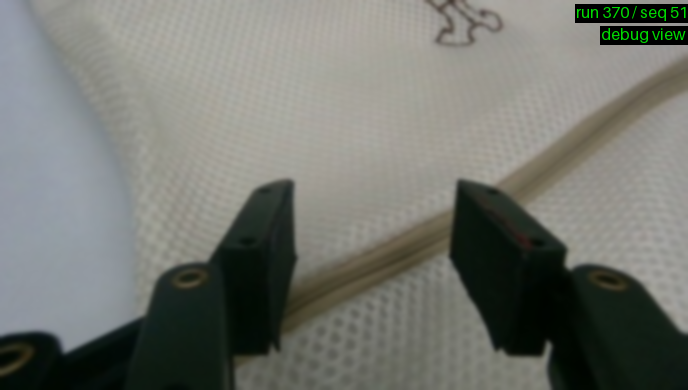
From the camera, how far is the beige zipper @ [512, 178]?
around 14.0 centimeters
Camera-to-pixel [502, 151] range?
around 14.8 centimeters
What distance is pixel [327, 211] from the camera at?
around 12.8 centimeters
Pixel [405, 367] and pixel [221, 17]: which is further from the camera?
pixel [221, 17]
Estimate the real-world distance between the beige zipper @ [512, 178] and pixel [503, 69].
around 8.3 centimeters
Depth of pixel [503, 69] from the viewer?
around 19.6 centimeters
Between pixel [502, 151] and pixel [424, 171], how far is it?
around 3.2 centimeters
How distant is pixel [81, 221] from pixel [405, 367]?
around 12.3 centimeters
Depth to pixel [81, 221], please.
around 14.0 centimeters
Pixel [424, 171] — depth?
around 14.1 centimeters
